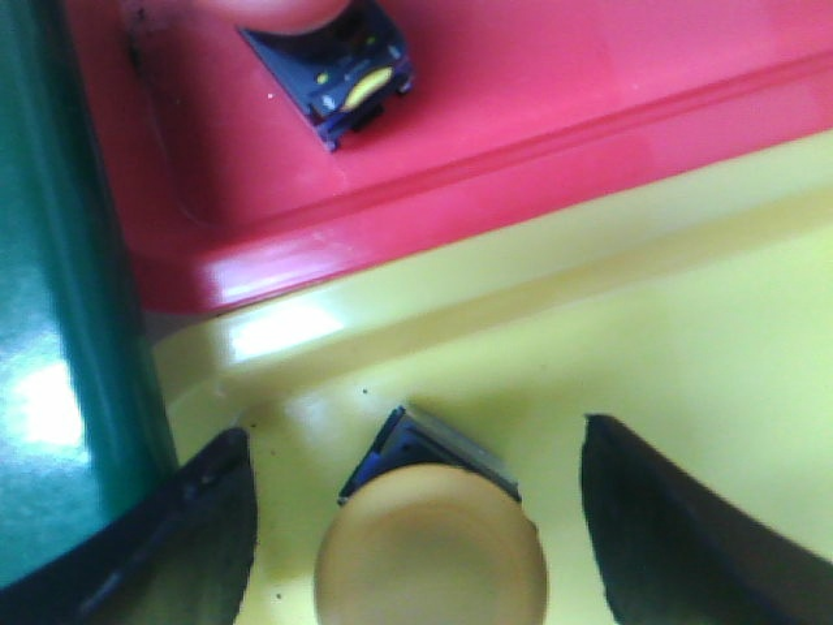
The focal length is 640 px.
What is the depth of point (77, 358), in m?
0.12
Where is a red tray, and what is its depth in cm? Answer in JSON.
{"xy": [548, 104], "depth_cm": 18.7}
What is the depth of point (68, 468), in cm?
11.3
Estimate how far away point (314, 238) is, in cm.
15.7
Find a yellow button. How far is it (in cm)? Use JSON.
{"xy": [430, 547], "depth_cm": 10.5}
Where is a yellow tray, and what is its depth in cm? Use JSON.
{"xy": [667, 306], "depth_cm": 18.4}
